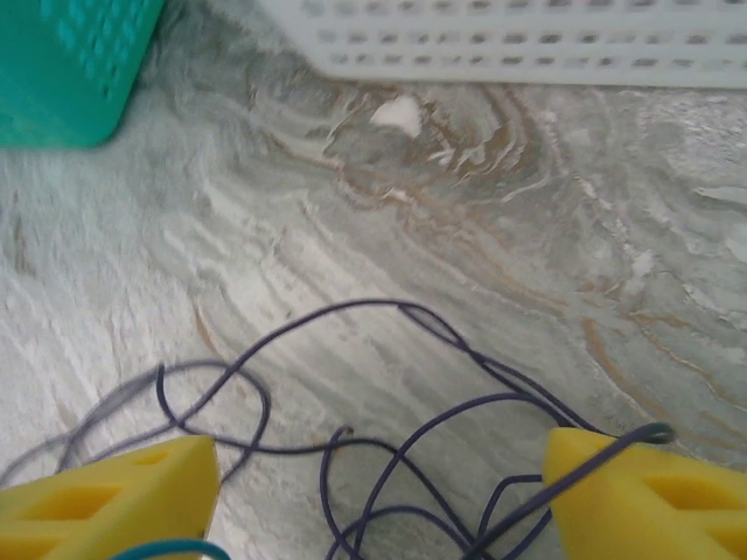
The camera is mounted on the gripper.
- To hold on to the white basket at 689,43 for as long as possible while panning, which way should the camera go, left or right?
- Right
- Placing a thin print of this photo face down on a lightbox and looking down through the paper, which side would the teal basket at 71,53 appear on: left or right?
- Right
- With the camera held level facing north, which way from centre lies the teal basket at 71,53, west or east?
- West
